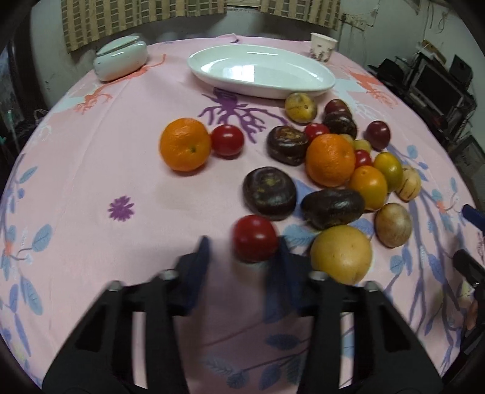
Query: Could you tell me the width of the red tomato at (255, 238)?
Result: Roughly 3 centimetres
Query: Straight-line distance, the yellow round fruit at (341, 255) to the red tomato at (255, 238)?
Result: Roughly 5 centimetres
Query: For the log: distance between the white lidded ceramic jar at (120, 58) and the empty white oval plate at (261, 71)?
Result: Roughly 30 centimetres
